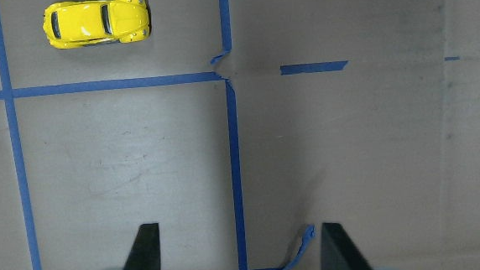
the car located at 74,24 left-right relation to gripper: left
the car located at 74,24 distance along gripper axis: 23 cm
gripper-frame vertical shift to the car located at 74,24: 10 cm up
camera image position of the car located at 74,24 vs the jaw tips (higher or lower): higher
